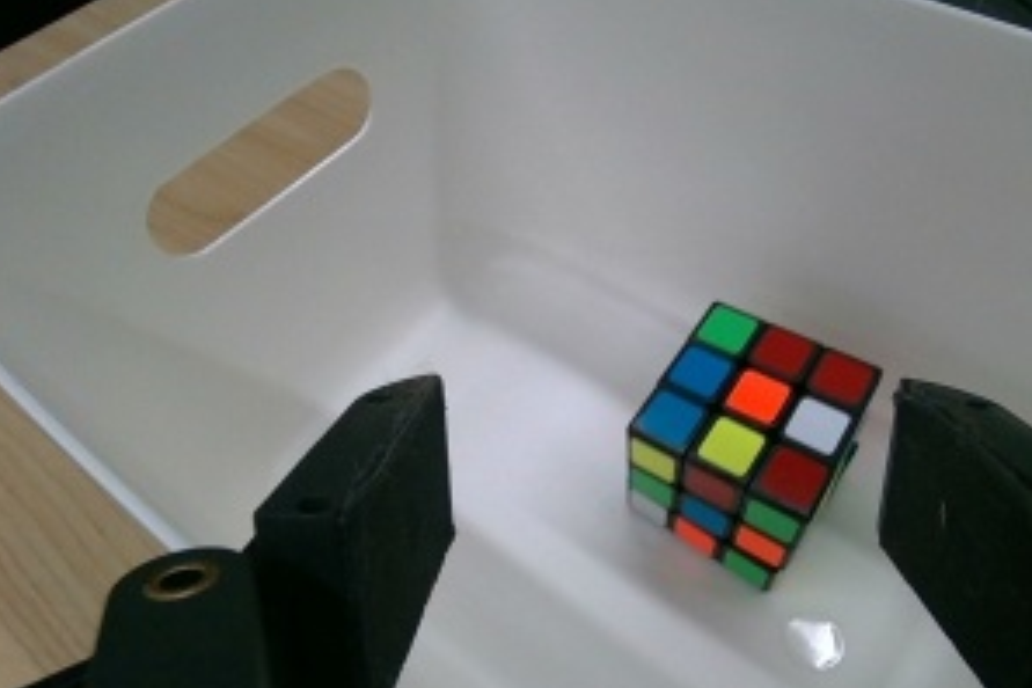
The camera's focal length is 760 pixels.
Q1. Which of the white plastic bin or the cut-out handle located at (269,154) is the shorter distance from the camera?
A1. the white plastic bin

Q2. Can you tell whether the scrambled puzzle cube is broader than 140 mm?
A2. no

Q3. Where along the depth axis is the scrambled puzzle cube, counting from the camera?
A3. approximately 213 mm

